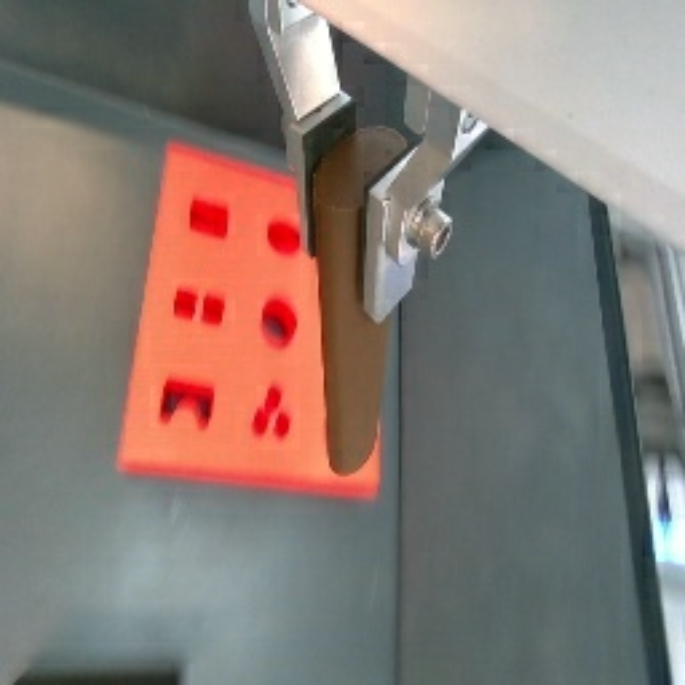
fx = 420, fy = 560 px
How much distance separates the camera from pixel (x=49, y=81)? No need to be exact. 425 mm
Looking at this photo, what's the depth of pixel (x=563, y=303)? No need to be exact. 419 mm
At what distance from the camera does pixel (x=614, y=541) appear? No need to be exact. 354 mm
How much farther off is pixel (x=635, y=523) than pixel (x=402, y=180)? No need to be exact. 236 mm
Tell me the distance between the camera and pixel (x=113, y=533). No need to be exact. 361 mm
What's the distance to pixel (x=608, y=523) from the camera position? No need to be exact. 359 mm
